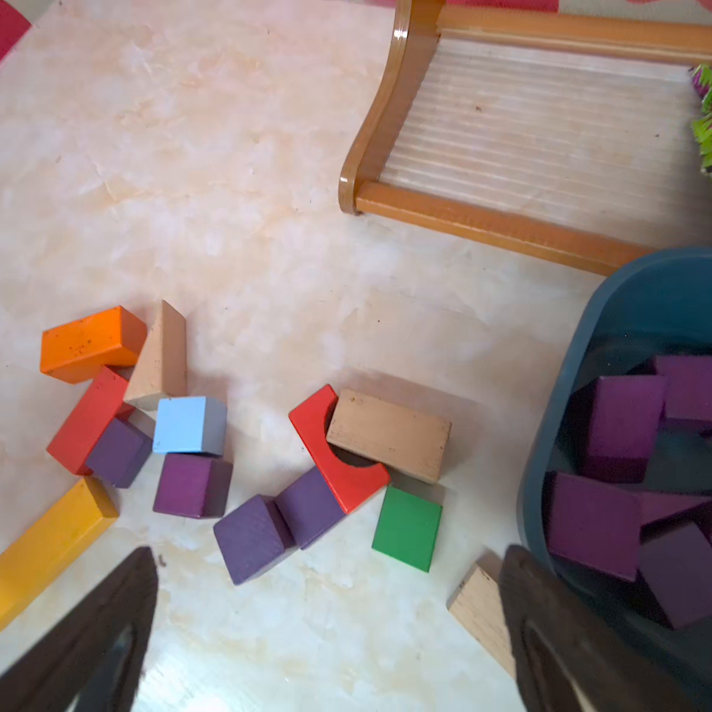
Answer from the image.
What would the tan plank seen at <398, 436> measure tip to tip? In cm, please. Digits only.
6
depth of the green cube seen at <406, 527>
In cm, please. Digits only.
20
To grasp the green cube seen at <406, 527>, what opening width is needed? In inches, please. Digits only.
1
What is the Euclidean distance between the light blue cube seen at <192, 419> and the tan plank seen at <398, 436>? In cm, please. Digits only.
12
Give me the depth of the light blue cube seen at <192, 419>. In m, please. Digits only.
0.23
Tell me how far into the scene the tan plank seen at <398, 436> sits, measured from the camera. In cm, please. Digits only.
21
